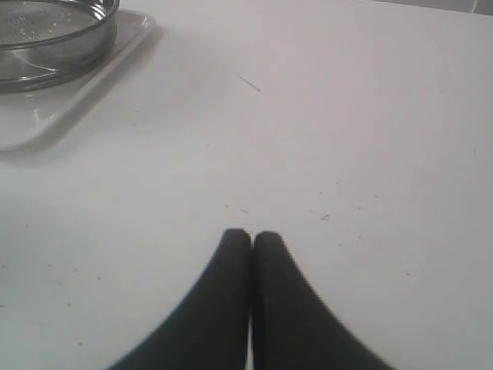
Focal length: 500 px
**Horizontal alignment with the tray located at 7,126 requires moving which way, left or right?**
Left.

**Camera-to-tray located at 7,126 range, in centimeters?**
Roughly 40.5 centimetres.

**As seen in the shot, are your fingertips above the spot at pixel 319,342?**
Yes.

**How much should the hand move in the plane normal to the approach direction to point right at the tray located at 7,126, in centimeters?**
Left 19.0 centimetres / down 6.5 centimetres.

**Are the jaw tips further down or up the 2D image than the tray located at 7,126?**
Down.

